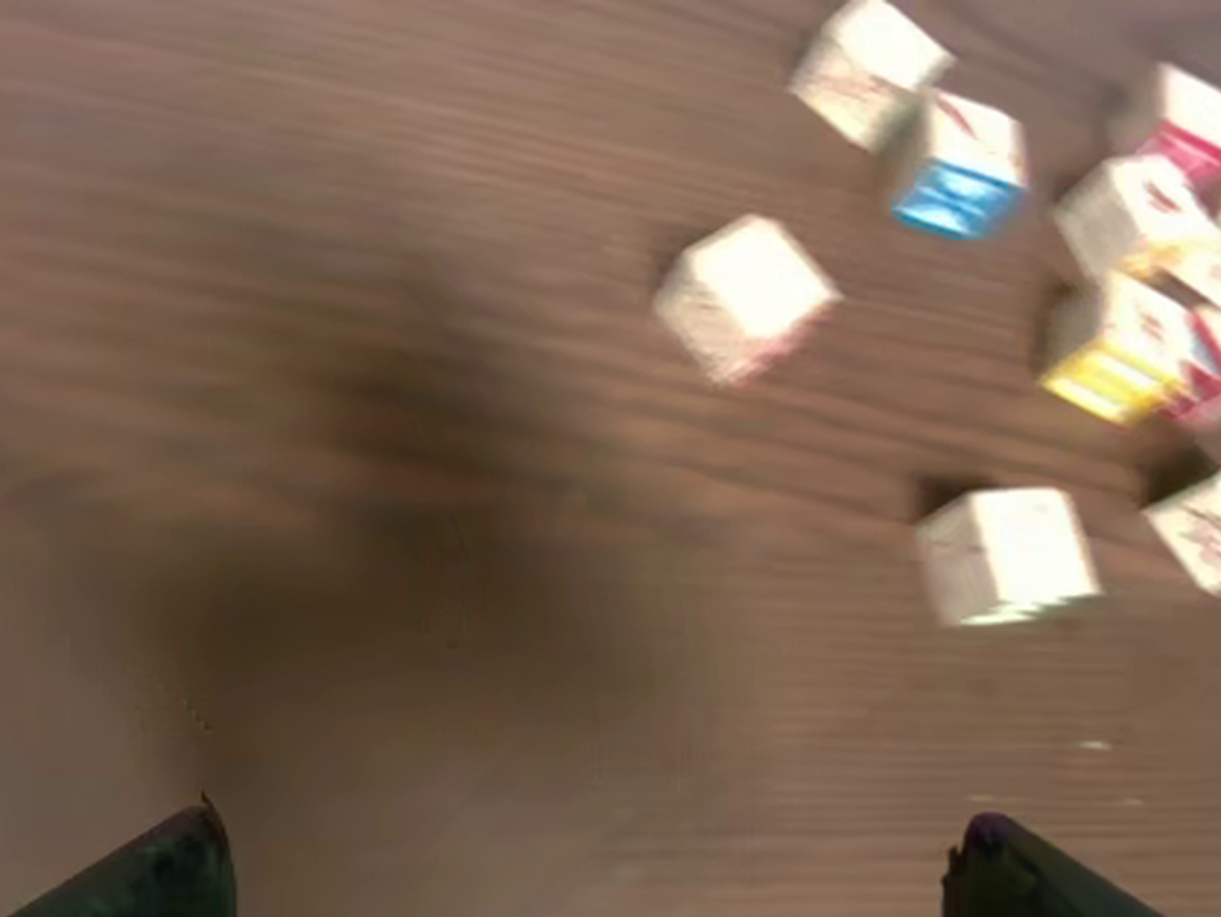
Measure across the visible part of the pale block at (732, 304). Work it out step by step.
Physical size: about 4.0 cm
Endpoints: (688, 343), (799, 248)
Size in the image = sqrt((799 - 688)^2 + (343 - 248)^2) = 146 px
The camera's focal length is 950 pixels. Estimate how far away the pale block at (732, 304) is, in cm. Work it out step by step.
Depth = focal length * physical size / size in the image = 950 * 4.0 / 146 = 26.0 cm
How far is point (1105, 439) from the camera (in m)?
0.32
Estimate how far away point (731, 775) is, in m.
0.24
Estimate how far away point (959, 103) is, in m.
0.31
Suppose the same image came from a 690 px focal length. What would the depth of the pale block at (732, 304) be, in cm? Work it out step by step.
Depth = focal length * physical size / size in the image = 690 * 4.0 / 146 = 18.9 cm
